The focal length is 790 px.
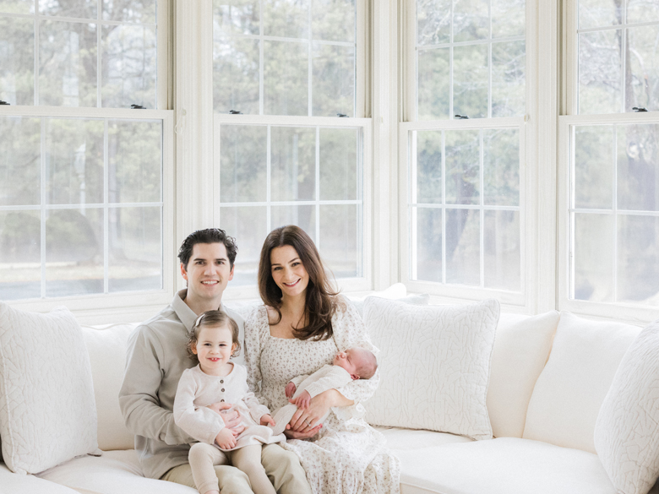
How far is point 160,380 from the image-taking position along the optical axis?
257cm

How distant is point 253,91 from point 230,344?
1.95 meters

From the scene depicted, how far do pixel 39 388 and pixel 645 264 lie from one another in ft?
8.40

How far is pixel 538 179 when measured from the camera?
151 inches

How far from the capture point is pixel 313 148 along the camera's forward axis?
428cm

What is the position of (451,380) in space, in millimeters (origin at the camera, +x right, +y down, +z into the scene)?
(468, 512, 3023)

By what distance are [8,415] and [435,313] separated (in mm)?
1625

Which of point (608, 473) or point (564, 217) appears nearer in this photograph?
point (608, 473)

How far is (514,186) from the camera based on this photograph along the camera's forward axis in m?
3.98

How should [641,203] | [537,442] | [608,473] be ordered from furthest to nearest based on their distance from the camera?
1. [641,203]
2. [537,442]
3. [608,473]

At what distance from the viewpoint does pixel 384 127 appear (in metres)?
4.44

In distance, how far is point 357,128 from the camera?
4.45 m

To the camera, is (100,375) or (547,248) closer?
(100,375)

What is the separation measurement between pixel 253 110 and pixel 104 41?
2.64ft

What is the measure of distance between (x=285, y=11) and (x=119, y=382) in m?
2.22

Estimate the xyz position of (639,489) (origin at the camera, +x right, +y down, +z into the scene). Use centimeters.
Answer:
(90, 70, 228)

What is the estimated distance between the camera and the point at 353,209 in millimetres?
4438

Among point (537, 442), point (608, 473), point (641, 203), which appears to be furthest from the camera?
point (641, 203)

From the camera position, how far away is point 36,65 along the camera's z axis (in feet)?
11.7

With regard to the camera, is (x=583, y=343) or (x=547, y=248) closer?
(x=583, y=343)

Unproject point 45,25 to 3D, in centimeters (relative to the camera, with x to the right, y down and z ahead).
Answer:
(-129, -100, 358)

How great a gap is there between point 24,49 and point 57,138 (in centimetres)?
42

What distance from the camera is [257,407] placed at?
2612mm
